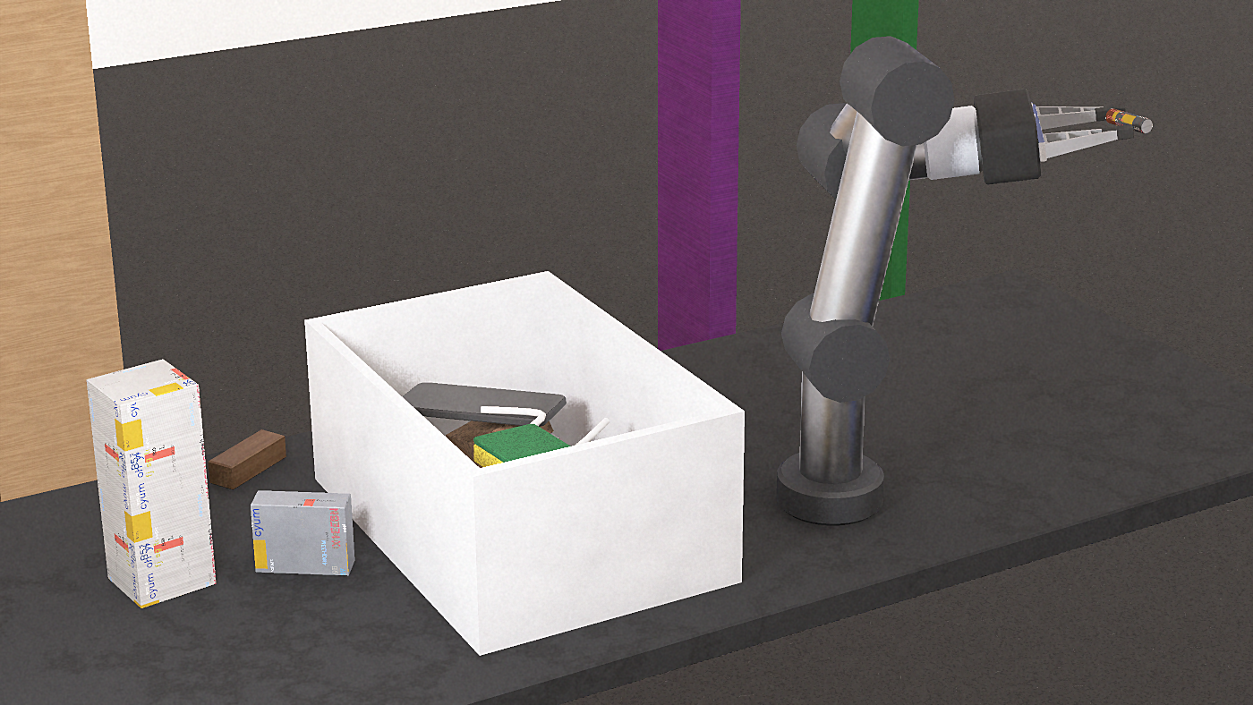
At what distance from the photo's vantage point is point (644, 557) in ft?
6.504

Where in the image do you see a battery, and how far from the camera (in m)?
(1129, 119), 2.095 m

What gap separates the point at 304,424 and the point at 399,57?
251.8 centimetres

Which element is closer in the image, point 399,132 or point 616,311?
point 616,311

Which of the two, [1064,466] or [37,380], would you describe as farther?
[37,380]

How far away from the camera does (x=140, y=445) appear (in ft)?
6.409

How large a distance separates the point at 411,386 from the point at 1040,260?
3.159 metres

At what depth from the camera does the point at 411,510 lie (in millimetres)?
2013

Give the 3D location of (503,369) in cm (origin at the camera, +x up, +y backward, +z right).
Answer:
(-1.7, -228.7, -12.4)

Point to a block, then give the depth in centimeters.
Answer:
(247,459), 222.7 centimeters

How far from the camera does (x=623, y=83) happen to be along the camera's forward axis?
645.3 centimetres

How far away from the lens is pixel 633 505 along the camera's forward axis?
1.956 meters

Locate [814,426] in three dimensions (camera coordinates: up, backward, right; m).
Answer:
(-0.069, -2.130, 0.176)

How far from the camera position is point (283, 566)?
2.062 m

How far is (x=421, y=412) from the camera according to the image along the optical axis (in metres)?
2.156

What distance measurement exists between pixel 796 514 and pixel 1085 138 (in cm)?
44.0

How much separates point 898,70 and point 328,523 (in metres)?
0.646

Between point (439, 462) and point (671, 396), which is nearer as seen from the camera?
point (439, 462)

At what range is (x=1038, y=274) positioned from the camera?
5.097 metres
